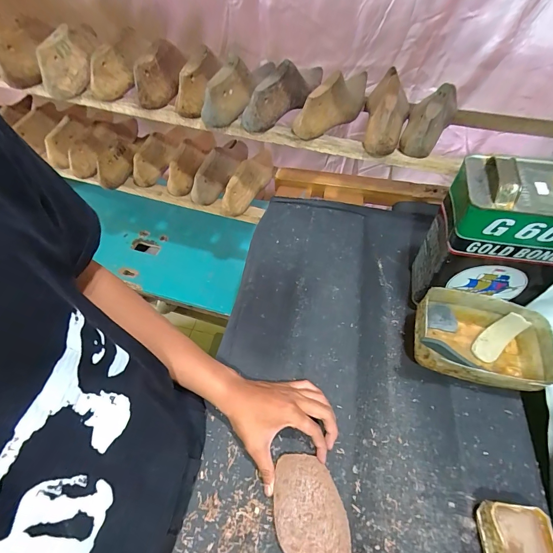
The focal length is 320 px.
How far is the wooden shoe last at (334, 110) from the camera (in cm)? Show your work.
Edges: (296, 135), (366, 72)
Physical size ≈ 16.0 cm
Size in pixels = √((366 - 296)² + (135 - 72)²) = 94 px
Depth = focal length · physical size / size in pixels = 320 · 16.0 / 94 = 54.5 cm
